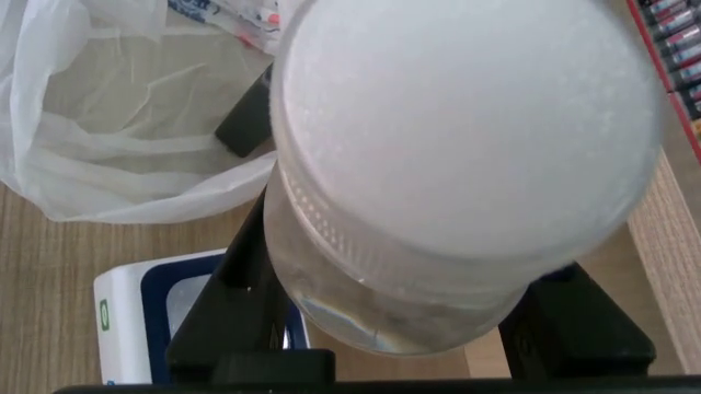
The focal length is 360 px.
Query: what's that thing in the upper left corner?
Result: a whitish, see-through plastic bag
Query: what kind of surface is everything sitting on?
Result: it looks like a brown wood-grain surface.
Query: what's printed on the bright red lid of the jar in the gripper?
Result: the lid isn't red, it's plain white
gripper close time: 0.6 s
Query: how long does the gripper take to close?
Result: 0.6 s
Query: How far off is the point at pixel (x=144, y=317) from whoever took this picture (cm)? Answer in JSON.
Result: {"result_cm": 19.3}
